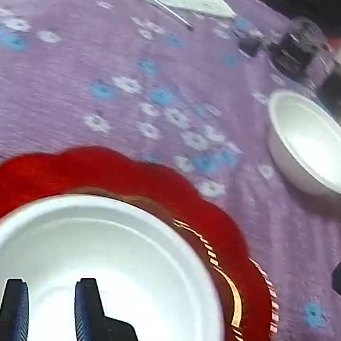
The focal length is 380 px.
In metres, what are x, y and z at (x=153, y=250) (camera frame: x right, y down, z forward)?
(-0.008, 0.042, 0.199)

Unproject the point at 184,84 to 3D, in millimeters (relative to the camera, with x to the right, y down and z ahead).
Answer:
(18, -92, 410)

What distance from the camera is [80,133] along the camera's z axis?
11.71 inches

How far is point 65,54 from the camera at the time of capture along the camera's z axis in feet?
1.160

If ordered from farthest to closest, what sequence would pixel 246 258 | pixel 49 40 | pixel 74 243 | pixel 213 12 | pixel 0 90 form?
pixel 213 12
pixel 49 40
pixel 0 90
pixel 246 258
pixel 74 243

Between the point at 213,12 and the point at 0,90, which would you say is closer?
the point at 0,90

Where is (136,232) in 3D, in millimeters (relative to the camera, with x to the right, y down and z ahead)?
(-17, 33, 199)

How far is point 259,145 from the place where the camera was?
40.3 cm

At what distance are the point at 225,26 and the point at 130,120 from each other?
1.084ft

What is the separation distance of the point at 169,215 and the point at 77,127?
114 millimetres

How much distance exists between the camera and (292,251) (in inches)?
12.95

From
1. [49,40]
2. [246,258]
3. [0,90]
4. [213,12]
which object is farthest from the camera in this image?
[213,12]

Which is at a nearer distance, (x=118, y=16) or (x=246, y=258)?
(x=246, y=258)

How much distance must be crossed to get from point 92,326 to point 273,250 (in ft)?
0.827

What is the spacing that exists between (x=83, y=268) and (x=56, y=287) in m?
0.018

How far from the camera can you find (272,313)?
0.727 feet

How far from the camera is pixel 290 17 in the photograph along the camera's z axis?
4.888ft

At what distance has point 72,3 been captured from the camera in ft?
1.388

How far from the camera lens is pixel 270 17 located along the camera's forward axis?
70.6 centimetres

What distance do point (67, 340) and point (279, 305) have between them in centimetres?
18.3

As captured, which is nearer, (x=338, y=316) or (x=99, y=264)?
(x=99, y=264)

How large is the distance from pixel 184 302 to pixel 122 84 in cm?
23.4

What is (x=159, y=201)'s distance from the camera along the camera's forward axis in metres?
0.240
